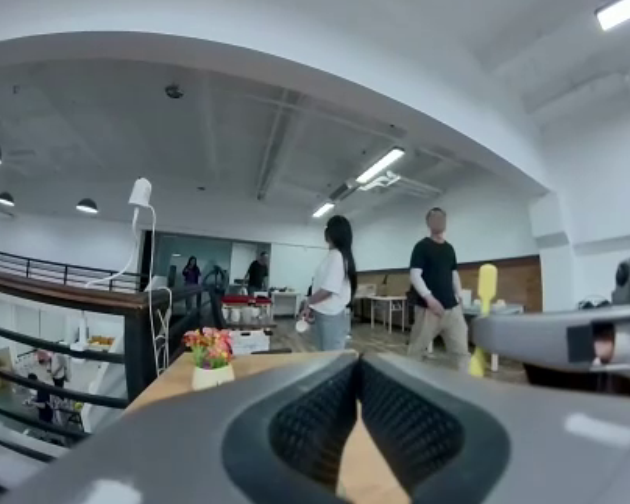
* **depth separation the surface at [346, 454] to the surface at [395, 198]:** 4.66m
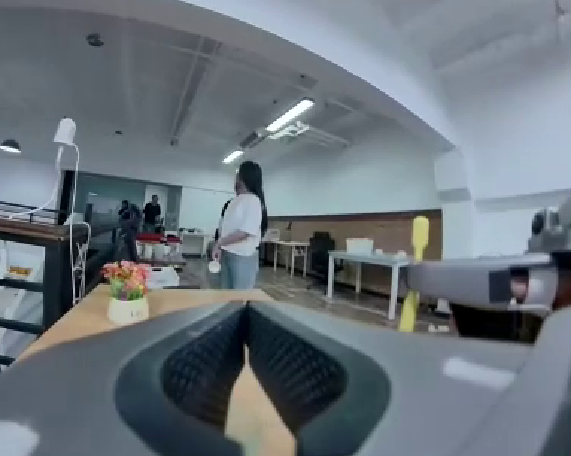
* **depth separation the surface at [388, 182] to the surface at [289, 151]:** 1.91m
